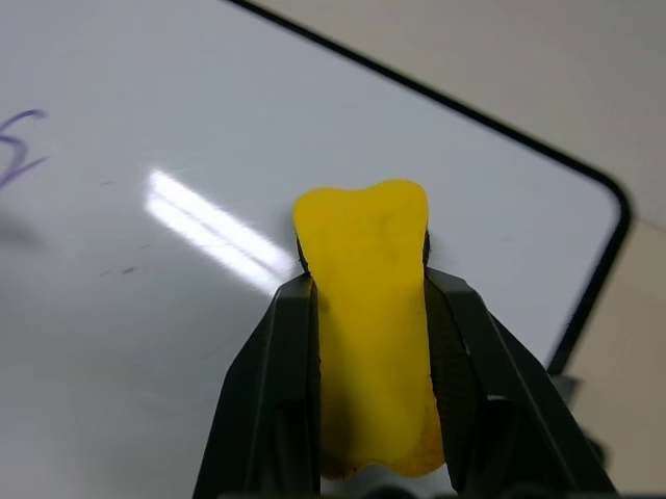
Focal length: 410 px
Prompt: Please determine whether the spot at pixel (42,163) is closer to the camera than the eraser at (370,312). (yes/no)
Response: no

Prompt: Tell me the distance between the camera and the spot at pixel (377,352). (Unit: centimetres) Just the number.
Response: 9.1

Prompt: Estimate the camera's range to the spot at pixel (375,325). (Unit: centimetres) Just the number.
Response: 9.3

Prompt: What's the distance from my viewpoint to the spot at pixel (494,337) (centimetres)? Just the number.
Response: 7.1

Prompt: distance the spot at pixel (401,237) and the eraser at (370,312)
(Unit: centimetres) Just the number.
Response: 2.1

Prompt: Compared with the spot at pixel (401,237), is the spot at pixel (189,231) closer to the camera? (yes/no)
Response: no

